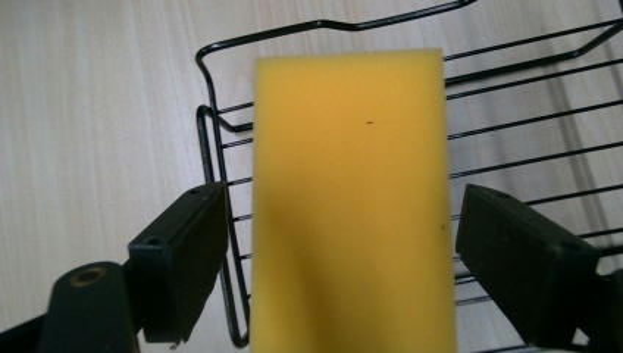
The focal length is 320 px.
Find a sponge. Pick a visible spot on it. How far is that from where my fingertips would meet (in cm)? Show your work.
Where the fingertips would meet: pixel (336, 194), depth ≈ 11.2 cm
Sponge: pixel (351, 199), depth ≈ 10.7 cm
Ahead = object depth − fingertip depth = 10.7 − 11.2 = -0.5 cm
Right of the fingertips ≈ 0.5 cm
Down from the fingertips ≈ 0.1 cm
Total distance = √(ahead² + right² + down²) = √((-0.5)² + 0.5² + 0.1²) = 0.7 cm
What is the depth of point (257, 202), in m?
0.109
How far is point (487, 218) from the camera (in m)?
0.084
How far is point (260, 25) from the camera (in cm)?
19.3
